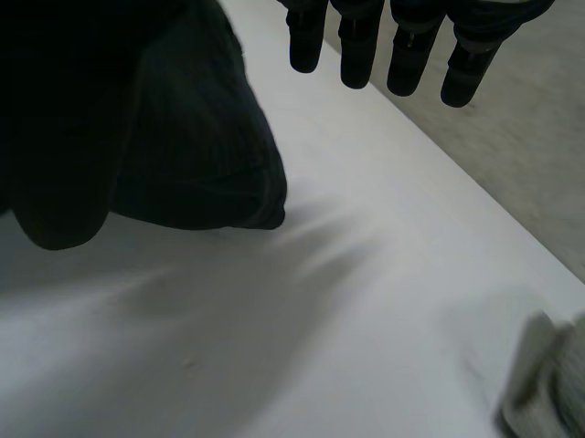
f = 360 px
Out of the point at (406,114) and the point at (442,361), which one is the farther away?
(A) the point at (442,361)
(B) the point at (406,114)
(B) the point at (406,114)
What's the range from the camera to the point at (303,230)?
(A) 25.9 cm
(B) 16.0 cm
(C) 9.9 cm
(A) 25.9 cm
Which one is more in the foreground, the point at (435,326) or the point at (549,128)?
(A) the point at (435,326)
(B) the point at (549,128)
(A) the point at (435,326)
